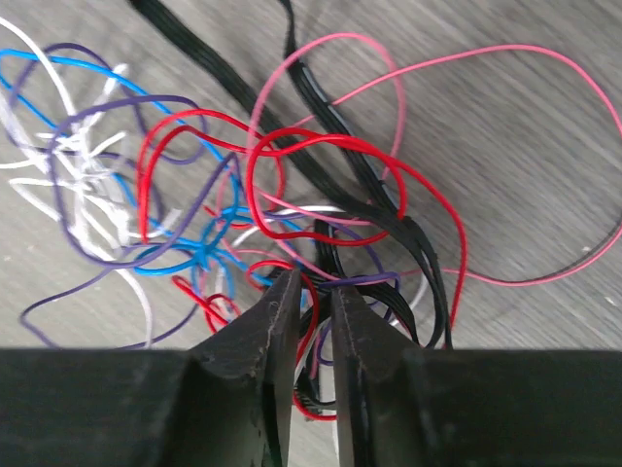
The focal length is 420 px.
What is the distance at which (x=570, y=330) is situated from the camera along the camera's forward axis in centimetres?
14.9

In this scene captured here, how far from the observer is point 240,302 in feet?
0.625

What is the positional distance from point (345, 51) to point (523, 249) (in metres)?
0.090

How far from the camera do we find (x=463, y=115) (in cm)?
13.2

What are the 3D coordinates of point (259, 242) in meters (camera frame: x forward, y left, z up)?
(0.175, 0.021, -0.004)

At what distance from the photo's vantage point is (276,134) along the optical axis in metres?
0.145

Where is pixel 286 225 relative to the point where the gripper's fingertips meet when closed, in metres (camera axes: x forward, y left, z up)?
(0.015, 0.011, 0.021)

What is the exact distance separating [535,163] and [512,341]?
70 mm

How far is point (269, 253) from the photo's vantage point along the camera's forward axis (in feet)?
0.575

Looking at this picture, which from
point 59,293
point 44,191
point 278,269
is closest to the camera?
point 278,269

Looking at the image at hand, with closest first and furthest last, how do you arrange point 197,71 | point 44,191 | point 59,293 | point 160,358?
point 160,358, point 197,71, point 44,191, point 59,293

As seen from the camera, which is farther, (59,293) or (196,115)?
(59,293)

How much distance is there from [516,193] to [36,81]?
0.196 meters

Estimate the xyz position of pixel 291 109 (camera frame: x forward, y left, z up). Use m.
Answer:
(0.149, 0.007, 0.044)

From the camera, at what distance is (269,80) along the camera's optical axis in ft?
0.470

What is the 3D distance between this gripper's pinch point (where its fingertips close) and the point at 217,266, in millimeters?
55

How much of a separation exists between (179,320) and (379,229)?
118 millimetres

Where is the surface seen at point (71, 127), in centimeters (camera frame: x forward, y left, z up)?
(18.1, 10.2, 4.5)

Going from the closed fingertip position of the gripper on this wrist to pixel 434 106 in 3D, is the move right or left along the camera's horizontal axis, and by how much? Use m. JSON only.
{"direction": "right", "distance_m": 0.039}

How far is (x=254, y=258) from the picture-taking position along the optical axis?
0.587 ft

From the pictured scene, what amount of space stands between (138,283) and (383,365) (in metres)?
0.170

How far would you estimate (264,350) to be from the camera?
0.081m

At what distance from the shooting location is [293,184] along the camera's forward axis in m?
0.161

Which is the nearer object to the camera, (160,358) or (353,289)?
(160,358)

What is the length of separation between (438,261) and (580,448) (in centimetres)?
12.8

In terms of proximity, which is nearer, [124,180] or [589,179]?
[589,179]

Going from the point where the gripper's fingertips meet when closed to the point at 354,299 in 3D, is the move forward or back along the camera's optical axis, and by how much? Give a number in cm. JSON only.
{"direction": "back", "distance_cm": 3.3}
